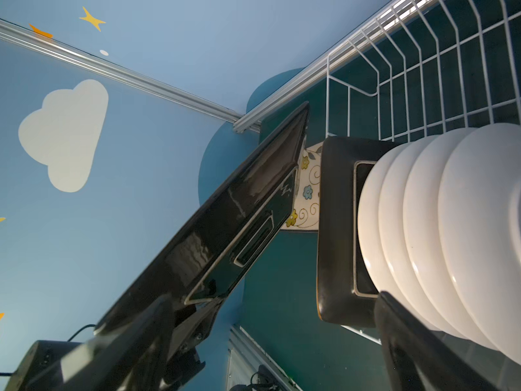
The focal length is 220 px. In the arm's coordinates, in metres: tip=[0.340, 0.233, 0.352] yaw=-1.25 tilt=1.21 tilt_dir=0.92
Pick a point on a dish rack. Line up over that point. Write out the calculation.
Dish rack: pixel (442, 65)
Spot straight below the gripper: (438, 290)
Offset right in the picture ≈ 0.038 m
Offset up in the picture ≈ 0.307 m
Picture right, in the arm's axes = (cos(yaw), sin(yaw)) = (cos(-1.25), sin(-1.25)) = (0.315, -0.949)
Picture up, in the arm's axes = (-sin(yaw), cos(yaw)) = (0.949, 0.315)
Move = offset right · picture right + offset up · picture up = 0.038 · (0.315, -0.949) + 0.307 · (0.949, 0.315) = (0.303, 0.061) m
Goal = tip + move = (0.340, 0.233) + (0.303, 0.061) = (0.643, 0.294) m
Distance to move = √(0.303² + 0.061²) = 0.309 m
Lined up before the move (within 0.02 m)? 0.309 ≥ 0.02, so no
